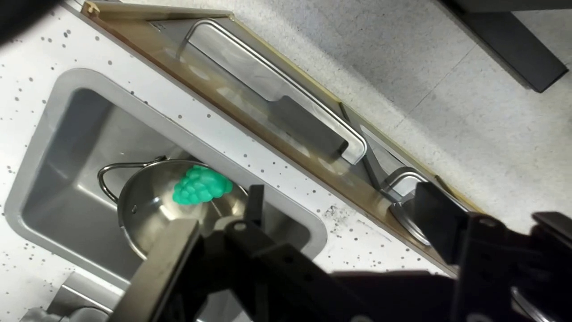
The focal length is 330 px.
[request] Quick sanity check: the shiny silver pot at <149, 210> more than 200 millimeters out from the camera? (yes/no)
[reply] yes
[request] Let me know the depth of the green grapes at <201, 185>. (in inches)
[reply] Roughly 11.7 inches from the viewpoint.
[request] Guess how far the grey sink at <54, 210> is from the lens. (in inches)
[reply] Around 12.9 inches.
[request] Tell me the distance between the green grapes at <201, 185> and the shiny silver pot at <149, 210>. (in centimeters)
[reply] It's about 6.3 centimeters.
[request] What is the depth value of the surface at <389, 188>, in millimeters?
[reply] Roughly 385 millimeters.
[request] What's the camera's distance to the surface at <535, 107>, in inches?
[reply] 30.9 inches or so.
